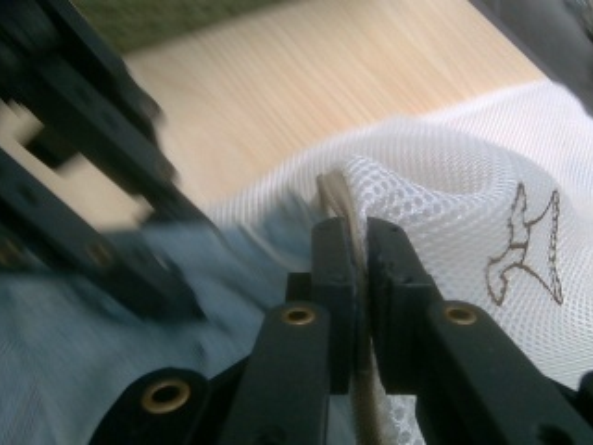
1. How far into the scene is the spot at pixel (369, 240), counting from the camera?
Around 3.9 in
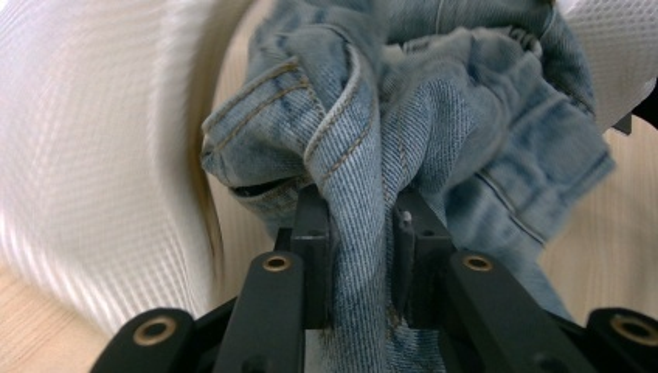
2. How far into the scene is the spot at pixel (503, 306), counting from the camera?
Around 2.2 in
